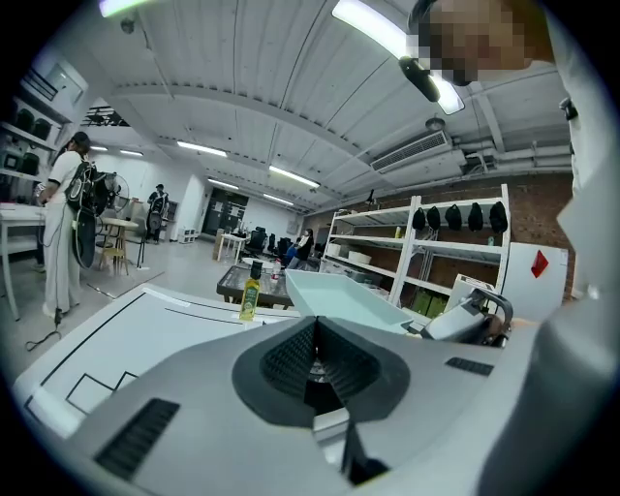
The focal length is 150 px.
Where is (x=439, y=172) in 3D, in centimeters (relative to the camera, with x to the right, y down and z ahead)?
(185.7, -108.3, 160.6)

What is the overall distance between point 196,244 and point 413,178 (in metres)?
6.52

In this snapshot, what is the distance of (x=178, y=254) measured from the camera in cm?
297.5

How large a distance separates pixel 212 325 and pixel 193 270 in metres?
3.01

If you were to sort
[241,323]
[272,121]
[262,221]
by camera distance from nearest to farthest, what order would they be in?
[241,323], [272,121], [262,221]

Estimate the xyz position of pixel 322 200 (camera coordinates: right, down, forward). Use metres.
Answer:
(0.335, -1.671, 5.088)

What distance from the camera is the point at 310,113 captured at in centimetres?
170.2

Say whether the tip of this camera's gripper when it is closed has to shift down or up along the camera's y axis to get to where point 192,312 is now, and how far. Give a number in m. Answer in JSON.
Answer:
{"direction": "down", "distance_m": 0.157}

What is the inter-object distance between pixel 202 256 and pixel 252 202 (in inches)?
100.65

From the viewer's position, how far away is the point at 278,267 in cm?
134.7

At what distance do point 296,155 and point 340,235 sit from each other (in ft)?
6.62

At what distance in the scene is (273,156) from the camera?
122.49 inches

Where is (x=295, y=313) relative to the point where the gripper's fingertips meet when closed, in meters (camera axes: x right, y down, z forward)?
(-0.085, 0.254, 0.522)

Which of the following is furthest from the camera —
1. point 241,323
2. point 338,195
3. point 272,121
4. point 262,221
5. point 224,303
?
point 262,221

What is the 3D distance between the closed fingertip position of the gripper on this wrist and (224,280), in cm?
119.3

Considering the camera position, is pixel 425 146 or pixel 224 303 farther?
pixel 425 146

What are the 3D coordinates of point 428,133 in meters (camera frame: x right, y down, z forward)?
(1.552, -1.521, 1.342)

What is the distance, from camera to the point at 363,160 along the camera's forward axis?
227.7cm

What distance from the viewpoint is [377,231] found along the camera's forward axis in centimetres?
291.7

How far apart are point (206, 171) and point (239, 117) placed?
3.37m

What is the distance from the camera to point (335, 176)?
3435 mm

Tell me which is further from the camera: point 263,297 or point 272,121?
point 272,121

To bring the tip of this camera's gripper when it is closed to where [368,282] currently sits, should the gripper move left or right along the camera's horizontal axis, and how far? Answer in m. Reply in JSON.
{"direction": "right", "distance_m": 0.893}

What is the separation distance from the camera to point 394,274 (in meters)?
1.64

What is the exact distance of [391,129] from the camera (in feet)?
5.14

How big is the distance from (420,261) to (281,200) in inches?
184.83

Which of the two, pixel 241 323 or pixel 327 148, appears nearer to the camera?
pixel 241 323
